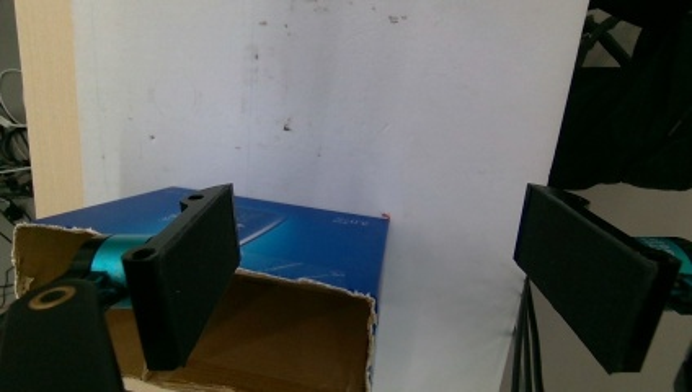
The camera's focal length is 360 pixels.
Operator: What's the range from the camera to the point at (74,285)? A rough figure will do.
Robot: 6cm.
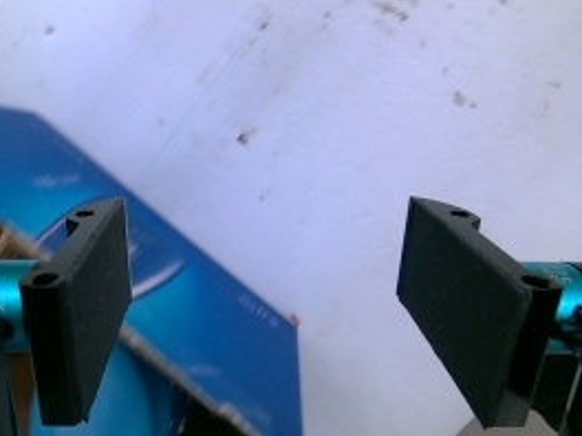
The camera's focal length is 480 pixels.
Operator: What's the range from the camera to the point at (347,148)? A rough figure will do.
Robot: 33cm.
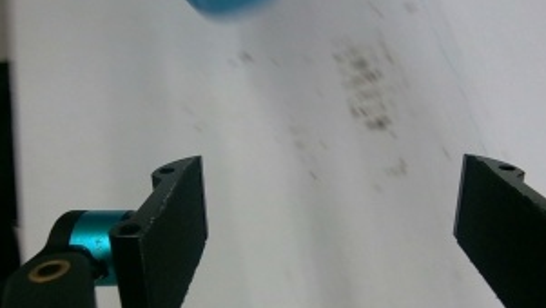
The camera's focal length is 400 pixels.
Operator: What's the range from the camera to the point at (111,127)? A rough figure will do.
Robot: 27cm.
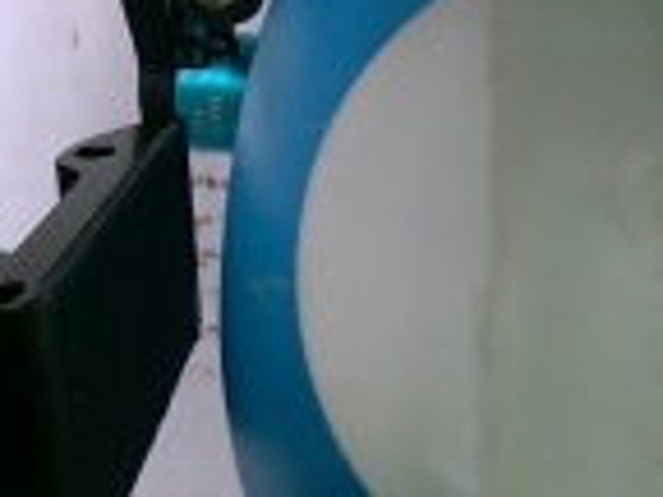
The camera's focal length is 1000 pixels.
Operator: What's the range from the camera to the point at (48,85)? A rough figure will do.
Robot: 31cm.
